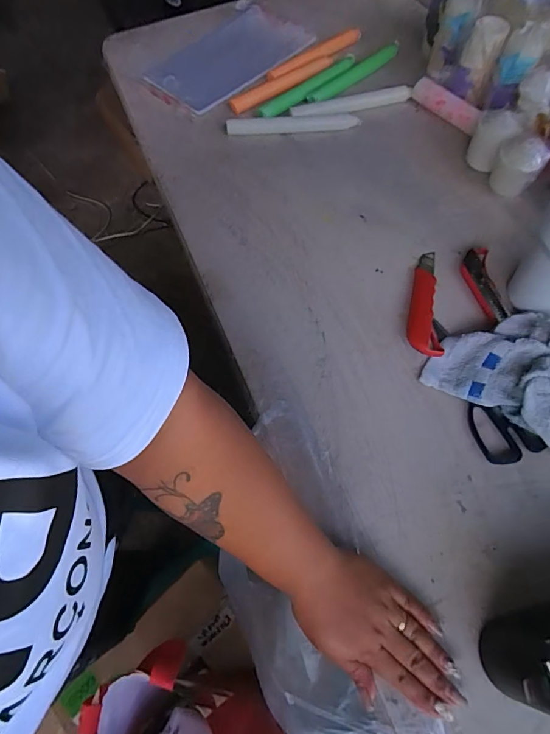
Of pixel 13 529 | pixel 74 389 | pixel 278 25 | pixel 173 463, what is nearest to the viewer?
pixel 13 529

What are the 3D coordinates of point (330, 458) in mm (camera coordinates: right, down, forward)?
(58, 96, 453)

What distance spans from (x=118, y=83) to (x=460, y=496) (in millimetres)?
842

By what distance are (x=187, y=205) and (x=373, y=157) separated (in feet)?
0.950

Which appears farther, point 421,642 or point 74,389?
point 421,642

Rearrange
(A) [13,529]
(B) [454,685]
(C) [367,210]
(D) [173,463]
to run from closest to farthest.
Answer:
1. (A) [13,529]
2. (D) [173,463]
3. (B) [454,685]
4. (C) [367,210]

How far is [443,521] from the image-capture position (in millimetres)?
424

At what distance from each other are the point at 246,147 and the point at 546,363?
525 millimetres

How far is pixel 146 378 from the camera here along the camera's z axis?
21.5 cm

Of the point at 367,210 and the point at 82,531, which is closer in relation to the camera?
the point at 82,531

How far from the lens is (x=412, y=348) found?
50.1 centimetres

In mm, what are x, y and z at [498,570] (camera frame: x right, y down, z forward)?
(207, 189, 400)

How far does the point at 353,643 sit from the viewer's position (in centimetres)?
35.6

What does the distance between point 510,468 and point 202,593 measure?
1.525 ft

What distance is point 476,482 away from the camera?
1.434ft

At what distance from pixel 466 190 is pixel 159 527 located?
93.0cm

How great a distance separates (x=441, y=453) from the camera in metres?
0.452

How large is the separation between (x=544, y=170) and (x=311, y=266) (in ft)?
1.126

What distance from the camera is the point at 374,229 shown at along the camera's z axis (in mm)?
595

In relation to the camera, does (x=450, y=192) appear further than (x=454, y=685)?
Yes

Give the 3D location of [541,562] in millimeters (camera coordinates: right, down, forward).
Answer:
(246, 180, 396)

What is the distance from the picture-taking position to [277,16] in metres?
0.792

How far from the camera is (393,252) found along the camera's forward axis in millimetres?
569
